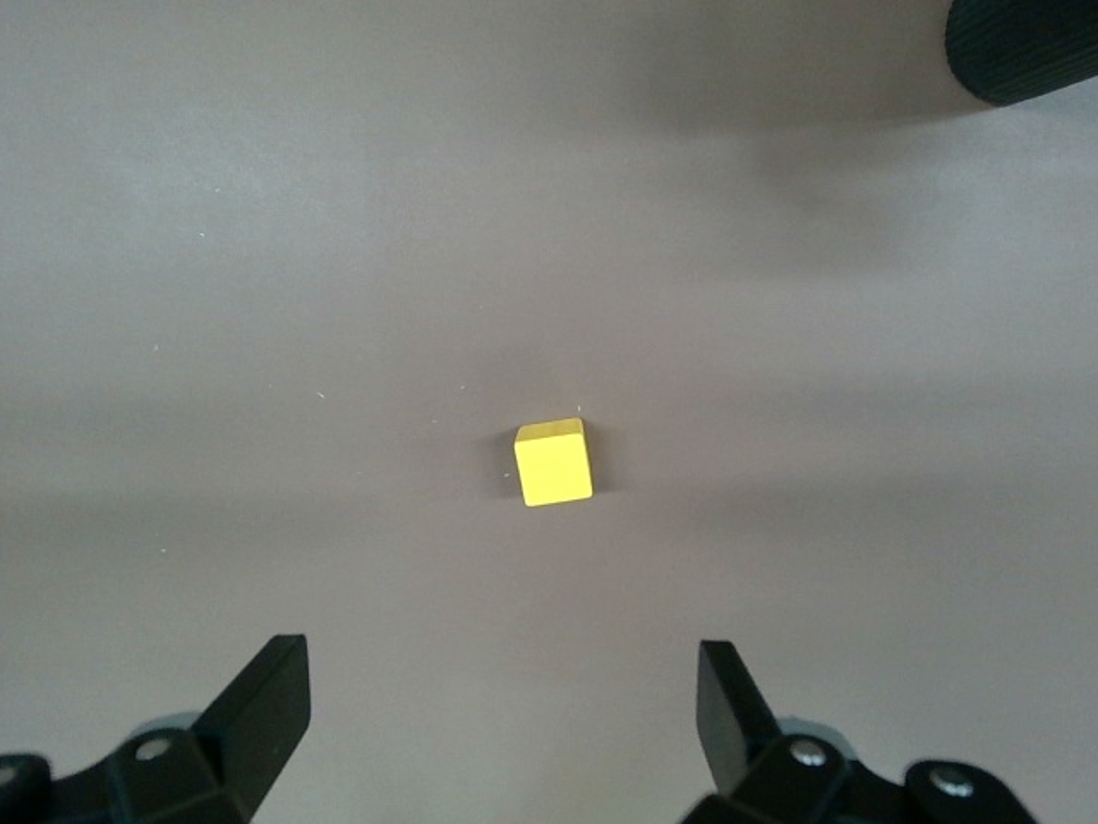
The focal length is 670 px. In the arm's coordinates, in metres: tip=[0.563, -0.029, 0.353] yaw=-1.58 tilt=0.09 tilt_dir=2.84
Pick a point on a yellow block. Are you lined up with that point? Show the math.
Yellow block: pixel (551, 450)
Spot straight below the gripper: (546, 399)
Offset right in the picture ~ 0.004 m
Offset up in the picture ~ -0.027 m
Picture right, in the arm's axes = (cos(yaw), sin(yaw)) = (cos(-1.58), sin(-1.58)) = (-0.009, -1.000)
Picture up, in the arm's axes = (-sin(yaw), cos(yaw)) = (1.000, -0.009)
Move = offset right * picture right + offset up * picture up = 0.004 * (-0.009, -1.000) + (-0.027) * (1.000, -0.009) = (-0.027, -0.004) m
Target = tip + move = (0.563, -0.029) + (-0.027, -0.004) = (0.536, -0.033) m
Length of the move = sqrt((-0.027)**2 + (-0.004)**2) = 0.027 m
Lined up (within 0.02 m)? 0.027 >= 0.02, so no
